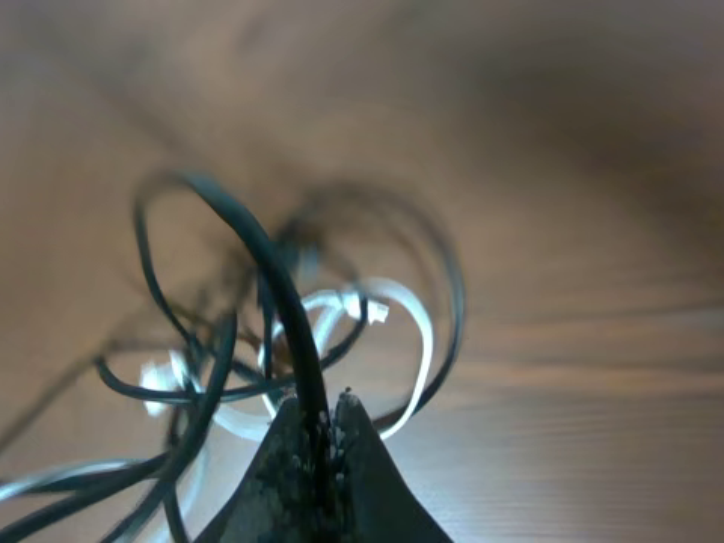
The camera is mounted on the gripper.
Do you think the point at (x=3, y=38) or the point at (x=691, y=451) is closer to the camera?
The point at (x=691, y=451).
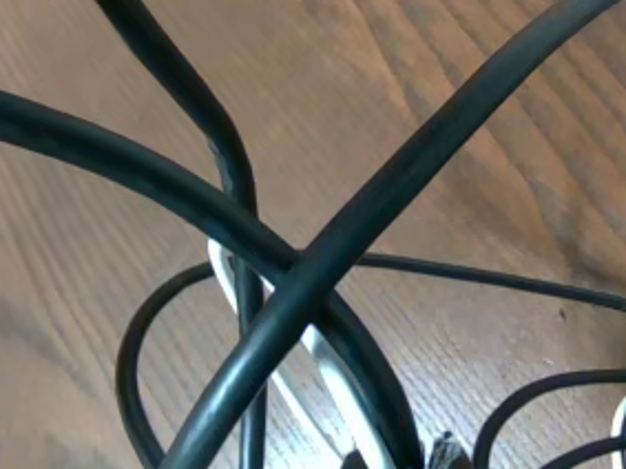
Do you think the point at (x=76, y=403) or the point at (x=445, y=284) is closer to the camera?
The point at (x=445, y=284).
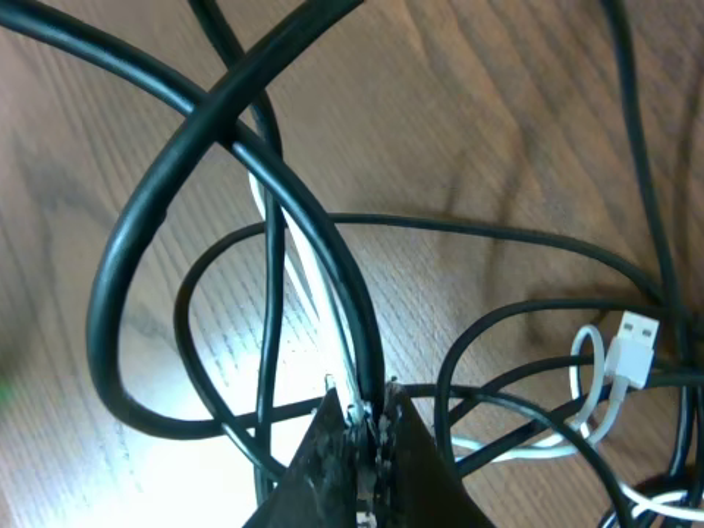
Do you think the point at (x=179, y=25) or the point at (x=578, y=135) is closer to the camera?
The point at (x=578, y=135).
